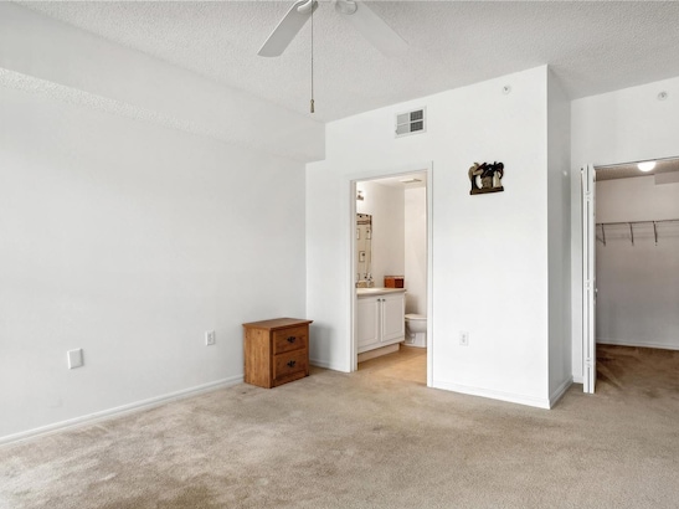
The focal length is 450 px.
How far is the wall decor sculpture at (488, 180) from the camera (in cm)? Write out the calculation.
Edge pixels: (467, 174), (503, 174)
Real size ≈ 30.3 cm
Apparent size = 503 - 467 = 36 px
Distance from the camera = focal length · real size / apparent size = 450 · 30.3 / 36 = 378.8 cm
